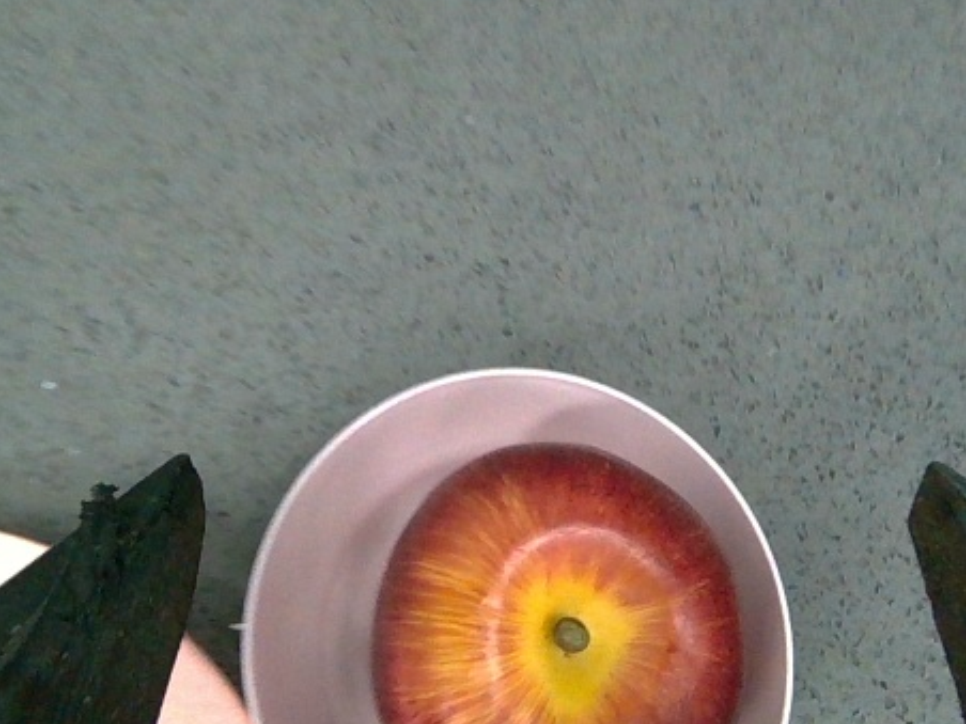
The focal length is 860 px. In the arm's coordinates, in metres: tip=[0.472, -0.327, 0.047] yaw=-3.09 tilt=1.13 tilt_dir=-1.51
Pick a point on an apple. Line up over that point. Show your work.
Apple: pixel (558, 663)
Where the gripper would land: (521, 645)
Error right in the image ≈ 0.007 m
Error up in the image ≈ -0.003 m
Image right, in the arm's axes = (cos(yaw), sin(yaw)) = (cos(-3.09), sin(-3.09)) = (-0.999, -0.052)
Image up, in the arm's axes = (-sin(yaw), cos(yaw)) = (0.052, -0.999)
Move = error right × image right + error up × image up = 0.007 × (-0.999, -0.052) + (-0.003) × (0.052, -0.999) = (-0.007, 0.003) m
Goal = tip + move = (0.472, -0.327) + (-0.007, 0.003) = (0.465, -0.324) m
Length of the move = √((-0.007)² + 0.003²) = 0.008 m
Lined up before moving (within 0.02 m)? 0.008 < 0.02, so yes
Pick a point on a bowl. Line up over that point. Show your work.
Bowl: pixel (353, 498)
Where the gripper would land: (521, 645)
Error right in the image ≈ -0.039 m
Error up in the image ≈ 0.044 m
Image right, in the arm's axes = (cos(yaw), sin(yaw)) = (cos(-3.09), sin(-3.09)) = (-0.999, -0.052)
Image up, in the arm's axes = (-sin(yaw), cos(yaw)) = (0.052, -0.999)
Move = error right × image right + error up × image up = -0.039 × (-0.999, -0.052) + 0.044 × (0.052, -0.999) = (0.041, -0.042) m
Goal = tip + move = (0.472, -0.327) + (0.041, -0.042) = (0.513, -0.369) m
Length of the move = √(0.041² + (-0.042)²) = 0.059 m
Lined up before moving (within 0.02 m)? 0.059 ≥ 0.02, so no
